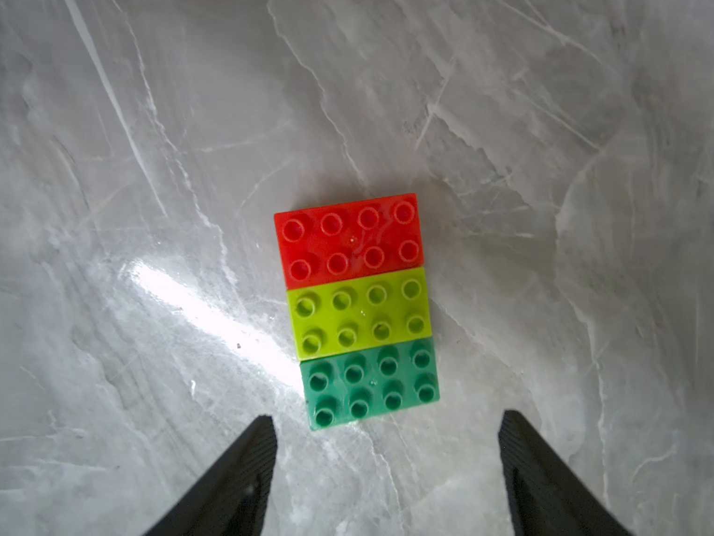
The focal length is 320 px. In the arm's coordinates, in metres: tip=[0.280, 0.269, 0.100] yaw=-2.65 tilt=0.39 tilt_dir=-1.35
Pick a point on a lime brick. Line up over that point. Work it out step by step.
Lime brick: at (355, 315)
Spot straight below the gripper: (368, 359)
Offset right in the image ≈ -0.006 m
Offset up in the image ≈ 0.020 m
Image right, in the arm's axes = (cos(yaw), sin(yaw)) = (cos(-2.65), sin(-2.65)) = (-0.882, -0.472)
Image up, in the arm's axes = (-sin(yaw), cos(yaw)) = (0.472, -0.882)
Move = offset right × image right + offset up × image up = -0.006 × (-0.882, -0.472) + 0.020 × (0.472, -0.882) = (0.015, -0.015) m
Target = tip + move = (0.280, 0.269) + (0.015, -0.015) = (0.295, 0.254) m
Distance to move = √(0.015² + (-0.015)²) = 0.021 m
Lined up to begin with (within 0.02 m)? 0.021 ≥ 0.02, so no
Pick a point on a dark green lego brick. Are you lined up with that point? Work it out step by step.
Dark green lego brick: at (377, 381)
Spot straight below the gripper: (368, 359)
Offset right in the image ≈ 0.005 m
Offset up in the image ≈ -0.010 m
Image right, in the arm's axes = (cos(yaw), sin(yaw)) = (cos(-2.65), sin(-2.65)) = (-0.882, -0.472)
Image up, in the arm's axes = (-sin(yaw), cos(yaw)) = (0.472, -0.882)
Move = offset right × image right + offset up × image up = 0.005 × (-0.882, -0.472) + (-0.010) × (0.472, -0.882) = (-0.009, 0.006) m
Target = tip + move = (0.280, 0.269) + (-0.009, 0.006) = (0.271, 0.275) m
Distance to move = √((-0.009)² + 0.006²) = 0.011 m
Lined up (within 0.02 m)? 0.011 < 0.02, so yes
